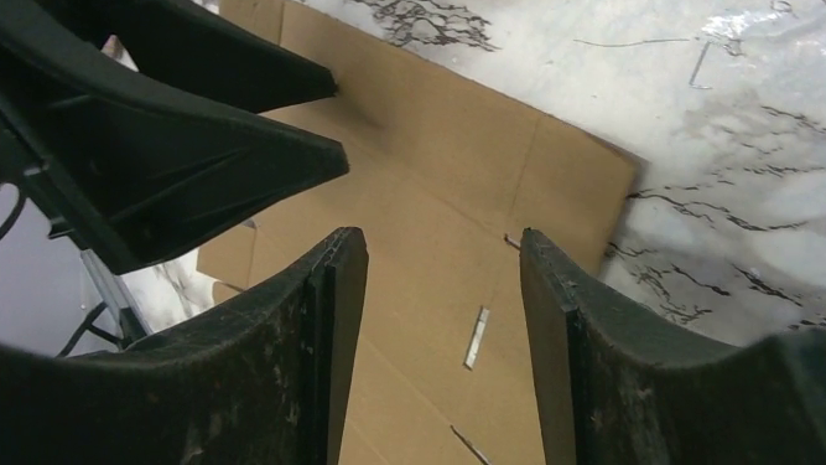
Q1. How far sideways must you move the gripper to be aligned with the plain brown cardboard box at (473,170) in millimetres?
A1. Right: 10 mm

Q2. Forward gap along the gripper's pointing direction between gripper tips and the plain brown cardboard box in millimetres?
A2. Around 49 mm

